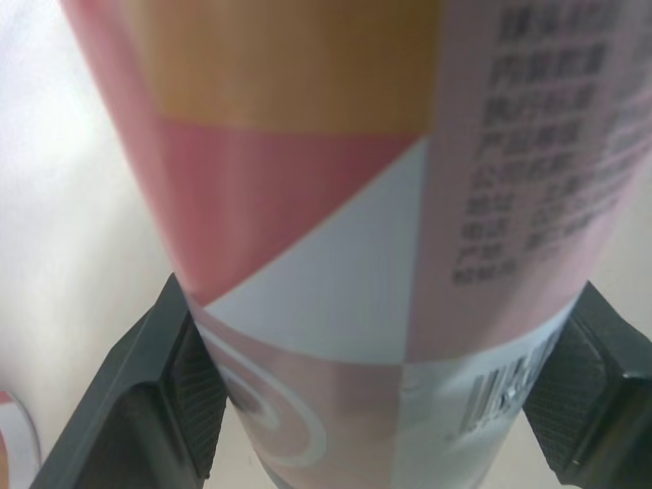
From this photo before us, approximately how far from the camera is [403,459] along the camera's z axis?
0.198 ft

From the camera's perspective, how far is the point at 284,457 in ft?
0.22

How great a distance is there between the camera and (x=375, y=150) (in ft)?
0.14

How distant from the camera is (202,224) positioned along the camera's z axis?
0.06 metres

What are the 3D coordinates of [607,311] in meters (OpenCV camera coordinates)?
(0.045, 0.011, 0.063)

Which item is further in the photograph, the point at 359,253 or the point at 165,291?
the point at 165,291

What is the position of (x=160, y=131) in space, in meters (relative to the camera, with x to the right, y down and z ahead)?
(-0.021, -0.014, 0.050)

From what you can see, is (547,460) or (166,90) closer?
(166,90)

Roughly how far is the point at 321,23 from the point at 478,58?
0.01 m

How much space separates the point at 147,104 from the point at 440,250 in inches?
1.60

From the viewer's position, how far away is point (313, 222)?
0.160 feet

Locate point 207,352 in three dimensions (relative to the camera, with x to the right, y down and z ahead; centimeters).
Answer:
(-2.0, 1.8, 6.6)

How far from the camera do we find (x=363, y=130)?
42mm

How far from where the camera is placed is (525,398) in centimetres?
6.9

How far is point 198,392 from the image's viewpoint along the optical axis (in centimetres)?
6.4

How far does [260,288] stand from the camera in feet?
0.19

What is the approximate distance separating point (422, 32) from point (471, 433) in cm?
5.7

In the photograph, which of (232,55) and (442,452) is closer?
(232,55)
